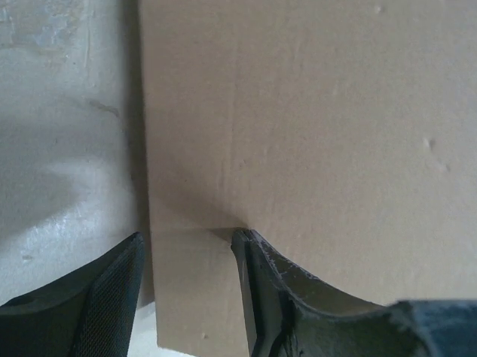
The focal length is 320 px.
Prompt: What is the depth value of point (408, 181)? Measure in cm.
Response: 15.2

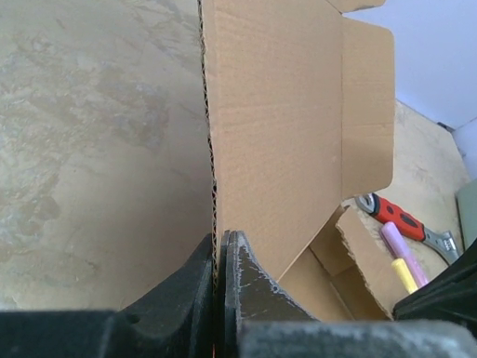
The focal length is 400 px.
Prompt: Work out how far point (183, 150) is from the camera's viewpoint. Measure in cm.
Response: 38.5

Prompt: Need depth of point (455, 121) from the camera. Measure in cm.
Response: 93.0

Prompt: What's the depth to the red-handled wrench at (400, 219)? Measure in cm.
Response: 54.5

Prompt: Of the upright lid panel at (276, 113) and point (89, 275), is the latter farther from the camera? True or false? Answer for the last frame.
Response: True.

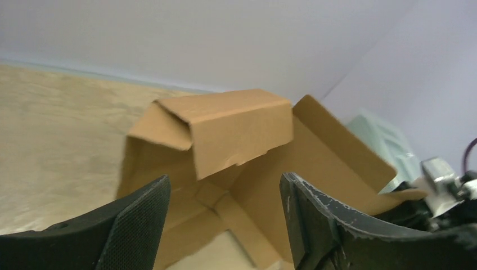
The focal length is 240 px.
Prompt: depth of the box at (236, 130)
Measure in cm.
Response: 27.0

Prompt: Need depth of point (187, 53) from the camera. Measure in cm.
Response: 64.1

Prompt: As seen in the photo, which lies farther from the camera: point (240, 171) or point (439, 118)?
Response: point (439, 118)

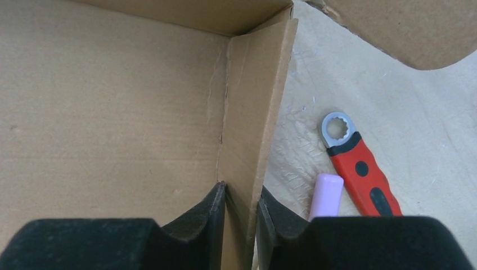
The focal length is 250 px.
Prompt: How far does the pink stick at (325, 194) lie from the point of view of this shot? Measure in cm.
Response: 20.7

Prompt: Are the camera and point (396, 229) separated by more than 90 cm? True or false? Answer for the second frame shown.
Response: False.

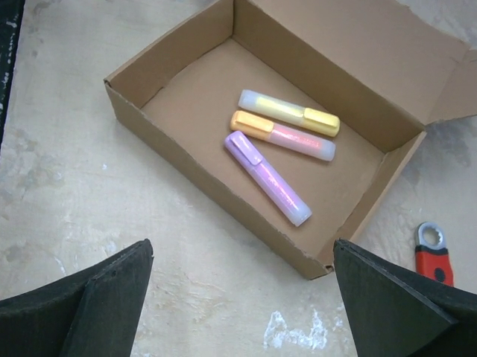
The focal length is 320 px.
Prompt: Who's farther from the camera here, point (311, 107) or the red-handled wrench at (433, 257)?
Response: point (311, 107)

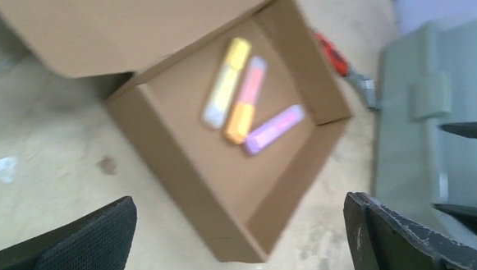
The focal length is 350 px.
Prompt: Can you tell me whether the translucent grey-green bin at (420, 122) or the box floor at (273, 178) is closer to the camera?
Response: box floor

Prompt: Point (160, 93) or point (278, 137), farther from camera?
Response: point (278, 137)

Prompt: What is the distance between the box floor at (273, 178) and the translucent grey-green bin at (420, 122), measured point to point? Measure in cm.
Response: 31.0

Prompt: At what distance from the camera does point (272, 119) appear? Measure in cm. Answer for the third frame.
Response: 31.4

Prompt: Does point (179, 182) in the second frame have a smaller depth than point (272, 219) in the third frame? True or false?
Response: True.

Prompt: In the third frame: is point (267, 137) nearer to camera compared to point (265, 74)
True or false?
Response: True.

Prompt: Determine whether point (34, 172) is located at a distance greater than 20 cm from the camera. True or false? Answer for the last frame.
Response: True.

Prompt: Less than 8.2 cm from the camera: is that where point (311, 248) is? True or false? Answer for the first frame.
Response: False.

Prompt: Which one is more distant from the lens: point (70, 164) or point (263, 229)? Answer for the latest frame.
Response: point (263, 229)

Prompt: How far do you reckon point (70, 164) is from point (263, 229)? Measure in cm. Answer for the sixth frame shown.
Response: 18.3

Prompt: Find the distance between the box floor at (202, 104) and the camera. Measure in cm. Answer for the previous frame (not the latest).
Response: 36.8

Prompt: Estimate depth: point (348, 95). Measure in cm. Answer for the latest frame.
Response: 60.5

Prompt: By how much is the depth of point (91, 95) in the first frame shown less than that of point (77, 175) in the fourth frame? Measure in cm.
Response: 4.0

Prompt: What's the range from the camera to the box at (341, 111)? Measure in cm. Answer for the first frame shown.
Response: 14.2

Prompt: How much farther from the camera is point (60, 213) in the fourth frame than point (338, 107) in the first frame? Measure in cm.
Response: 3.6

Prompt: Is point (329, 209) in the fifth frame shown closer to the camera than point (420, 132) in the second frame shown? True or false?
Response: True.

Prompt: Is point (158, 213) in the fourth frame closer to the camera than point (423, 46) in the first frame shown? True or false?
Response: False.

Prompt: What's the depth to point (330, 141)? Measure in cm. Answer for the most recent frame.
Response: 44.1

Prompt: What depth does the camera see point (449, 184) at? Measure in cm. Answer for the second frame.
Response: 75.2

